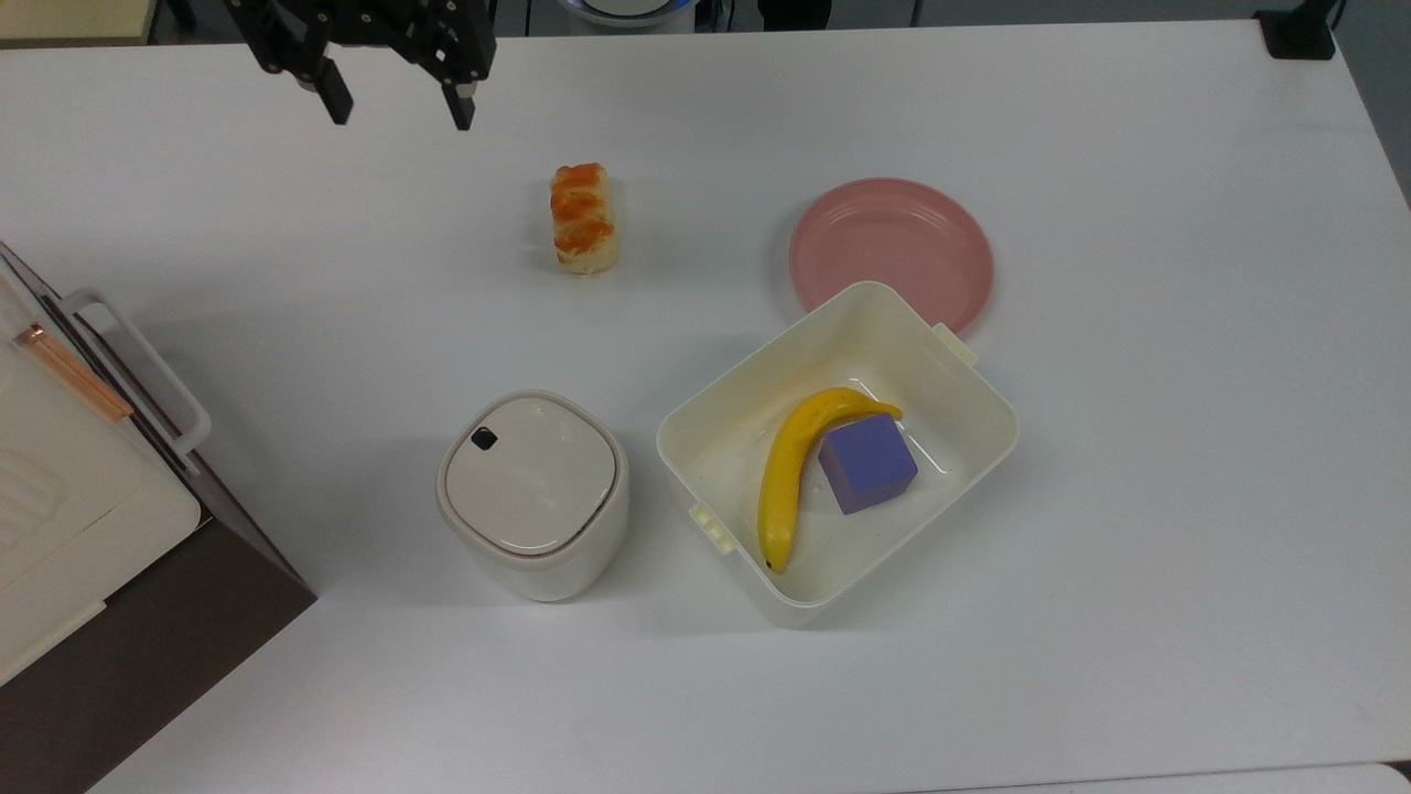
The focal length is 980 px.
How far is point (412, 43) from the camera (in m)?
0.56
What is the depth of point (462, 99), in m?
0.60
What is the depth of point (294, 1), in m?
0.54
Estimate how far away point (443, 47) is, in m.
0.58
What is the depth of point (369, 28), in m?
0.54
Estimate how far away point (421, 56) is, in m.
0.56
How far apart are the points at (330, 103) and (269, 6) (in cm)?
6.9
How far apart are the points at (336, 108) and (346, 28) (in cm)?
7.4
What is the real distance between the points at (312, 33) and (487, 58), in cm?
9.7
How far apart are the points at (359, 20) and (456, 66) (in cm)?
6.0
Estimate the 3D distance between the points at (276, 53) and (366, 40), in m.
0.06
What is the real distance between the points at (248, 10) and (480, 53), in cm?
12.9
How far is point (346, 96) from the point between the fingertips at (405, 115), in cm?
3.9
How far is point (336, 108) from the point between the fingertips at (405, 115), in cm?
4.1
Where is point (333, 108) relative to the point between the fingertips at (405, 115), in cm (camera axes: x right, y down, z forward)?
-4.0, 0.0, -1.5
